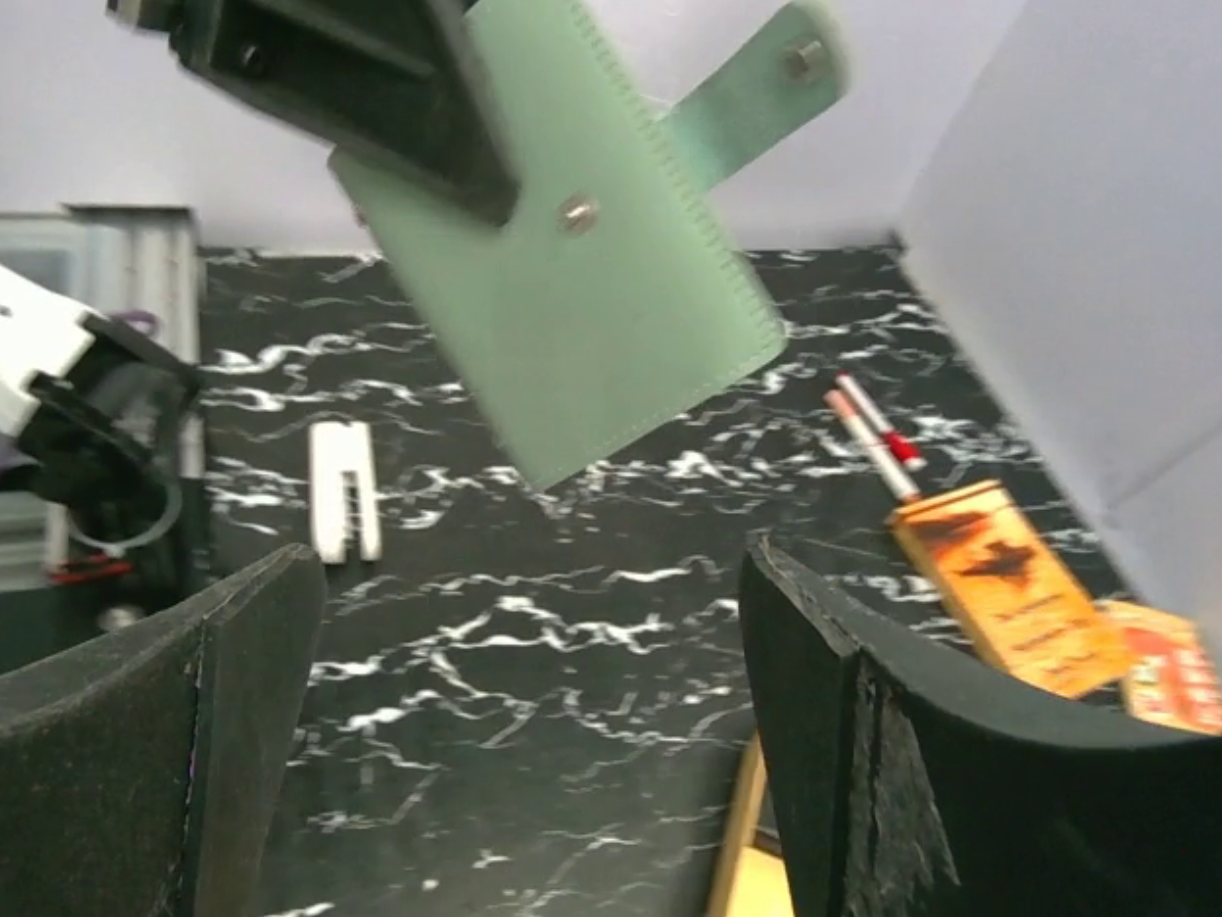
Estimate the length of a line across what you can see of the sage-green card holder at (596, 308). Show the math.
Real size ≈ 9.0 cm
Opposite edges: (488, 71), (691, 406)
Size in pixels = √((691 − 488)² + (406 − 71)²) = 392 px
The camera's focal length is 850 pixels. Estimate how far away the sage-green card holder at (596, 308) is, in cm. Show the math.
Distance = focal length × real size / size in pixels = 850 × 9.0 / 392 = 19.5 cm
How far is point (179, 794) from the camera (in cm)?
9.3
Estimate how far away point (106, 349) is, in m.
0.442
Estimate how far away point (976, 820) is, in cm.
6.5
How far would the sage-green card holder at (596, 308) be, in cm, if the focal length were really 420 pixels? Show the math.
Distance = focal length × real size / size in pixels = 420 × 9.0 / 392 = 9.6 cm
